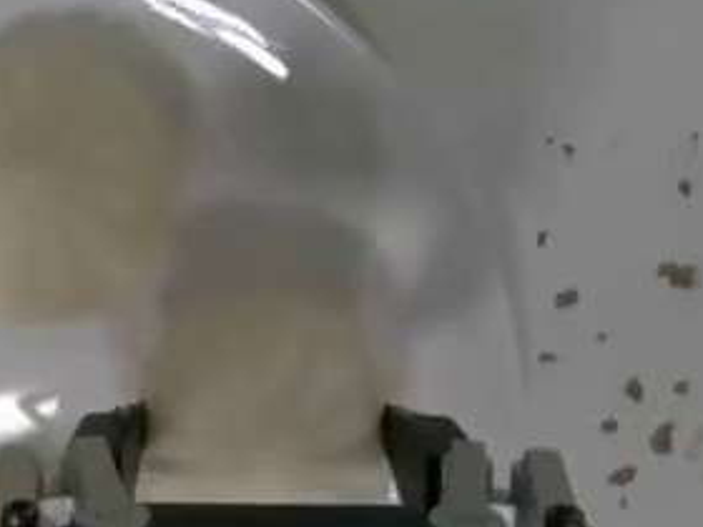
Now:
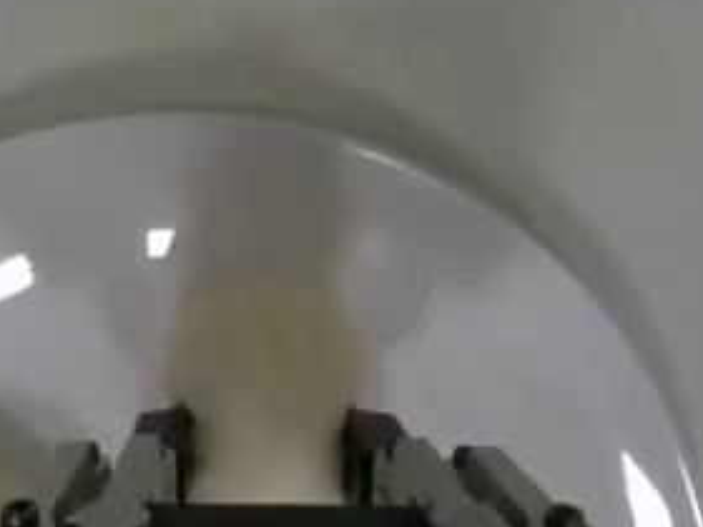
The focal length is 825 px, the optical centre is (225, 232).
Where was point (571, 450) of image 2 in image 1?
[378, 227]
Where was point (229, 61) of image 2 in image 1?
out of view
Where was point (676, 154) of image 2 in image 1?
out of view
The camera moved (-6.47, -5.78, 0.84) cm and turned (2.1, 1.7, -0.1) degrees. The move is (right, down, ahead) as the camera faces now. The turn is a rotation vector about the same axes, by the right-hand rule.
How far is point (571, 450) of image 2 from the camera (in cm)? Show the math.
Same point in image 1: (378, 227)
Lens distortion: small
Corrected for the turn = (378, 227) rotated by (-2.1, -1.7, 0.1) degrees = (353, 257)
Disparity in x = 353 - 571 = -218 px
Pixels from centre = 353 - 225 = 128 px
Depth = (focal length * move right - pixels from centre * move ahead) / disparity = (825 * (-6.47) - 128 * 0.84) / (-218) = (-5337.75 - 107.52) / (-218) = -5445.27 / (-218) = 25.0 cm
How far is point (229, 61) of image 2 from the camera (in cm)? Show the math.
Same point in image 1: out of view, so can't triangulate
Depth: about 24.8 cm
